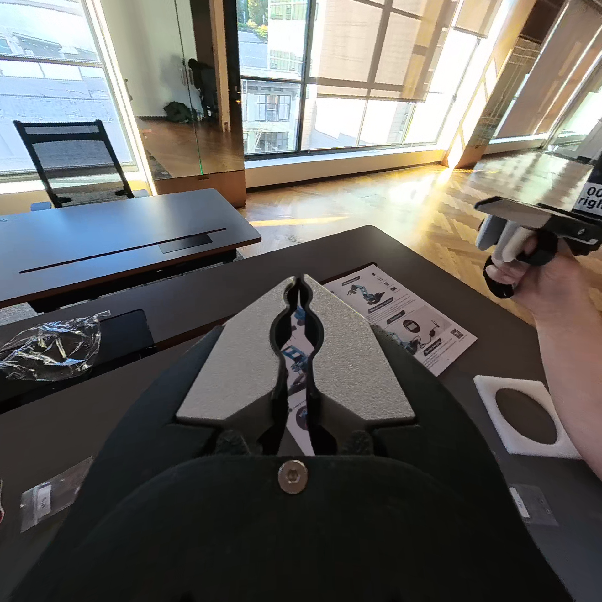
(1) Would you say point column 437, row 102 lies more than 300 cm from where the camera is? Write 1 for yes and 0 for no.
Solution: 1
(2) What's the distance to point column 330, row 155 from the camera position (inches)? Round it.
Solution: About 156 in.
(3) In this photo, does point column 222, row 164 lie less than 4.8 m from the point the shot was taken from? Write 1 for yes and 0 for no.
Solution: 1
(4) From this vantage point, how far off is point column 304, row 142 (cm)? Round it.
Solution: About 377 cm.
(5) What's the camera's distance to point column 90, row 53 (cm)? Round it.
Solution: About 215 cm.
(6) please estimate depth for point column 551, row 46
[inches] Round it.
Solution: About 182 in.
